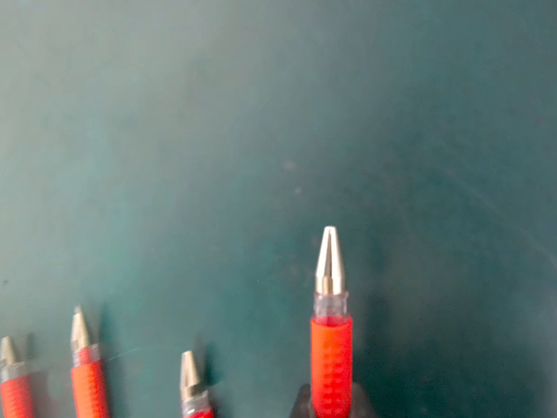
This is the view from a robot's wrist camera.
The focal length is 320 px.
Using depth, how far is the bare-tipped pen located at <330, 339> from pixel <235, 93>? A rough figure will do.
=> 10 centimeters
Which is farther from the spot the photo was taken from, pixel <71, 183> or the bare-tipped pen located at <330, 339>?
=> pixel <71, 183>
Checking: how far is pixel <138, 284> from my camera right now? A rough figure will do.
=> 15 centimeters
